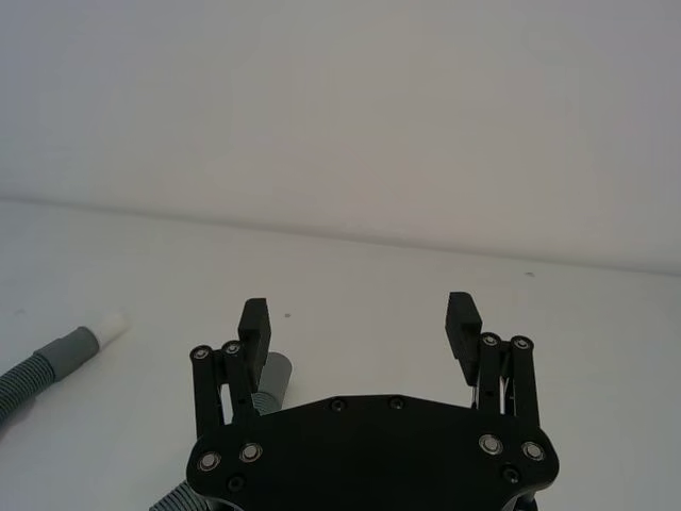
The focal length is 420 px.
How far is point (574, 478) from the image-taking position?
23.8 cm

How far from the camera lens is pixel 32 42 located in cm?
42.8

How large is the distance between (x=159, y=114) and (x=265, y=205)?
0.488 ft

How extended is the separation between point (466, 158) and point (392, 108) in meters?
0.088

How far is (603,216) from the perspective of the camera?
1.345ft

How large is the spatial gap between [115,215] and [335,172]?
28.1cm

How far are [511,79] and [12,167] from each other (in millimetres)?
579

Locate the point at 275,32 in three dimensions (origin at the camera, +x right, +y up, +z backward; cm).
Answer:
(-6.2, 20.5, -38.3)

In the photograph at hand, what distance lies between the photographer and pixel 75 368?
0.307 meters

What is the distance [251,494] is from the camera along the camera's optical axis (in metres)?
0.092

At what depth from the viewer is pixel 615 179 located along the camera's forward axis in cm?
39.0

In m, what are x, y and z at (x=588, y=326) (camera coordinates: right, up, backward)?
(0.210, -0.061, -0.354)

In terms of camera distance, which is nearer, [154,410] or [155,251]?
[154,410]

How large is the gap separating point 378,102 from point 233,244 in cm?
21.4

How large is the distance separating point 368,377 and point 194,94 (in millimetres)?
332

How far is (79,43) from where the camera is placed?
420mm

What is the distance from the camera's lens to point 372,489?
92 millimetres

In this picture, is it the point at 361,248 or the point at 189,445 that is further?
the point at 361,248

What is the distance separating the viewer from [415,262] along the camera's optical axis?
0.441 m

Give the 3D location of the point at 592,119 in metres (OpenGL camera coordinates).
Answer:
(0.222, 0.121, -0.369)

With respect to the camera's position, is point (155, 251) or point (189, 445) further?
point (155, 251)
